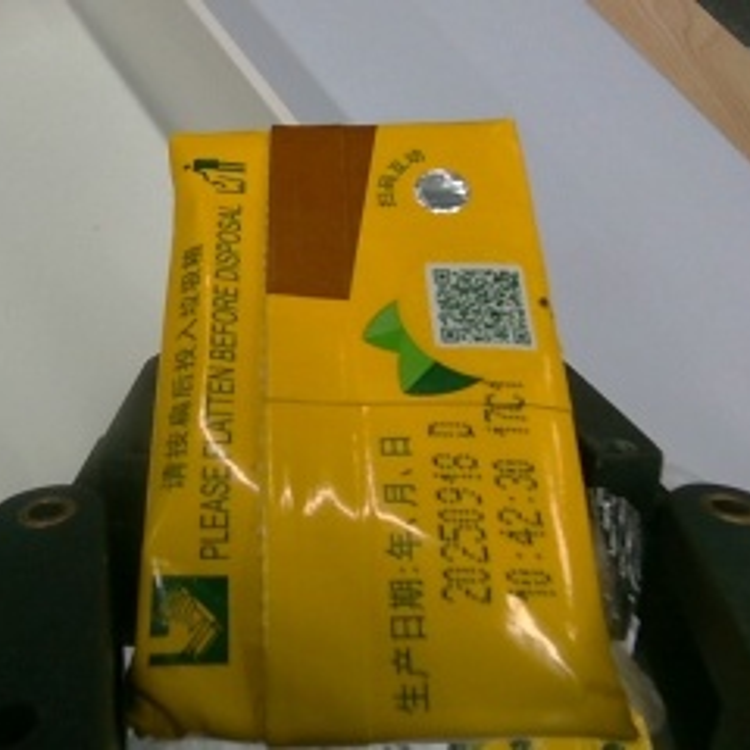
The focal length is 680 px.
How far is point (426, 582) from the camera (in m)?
0.067
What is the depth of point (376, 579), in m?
0.067
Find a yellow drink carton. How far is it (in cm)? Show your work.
Pixel: (376, 454)
Edge pixels: (154, 434), (573, 434)
Apparent size = 573 − 154 = 419 px
Real size ≈ 4.6 cm
Distance from the camera = focal length × real size / apparent size = 680 × 4.6 / 419 = 7.5 cm
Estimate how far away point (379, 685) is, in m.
0.064
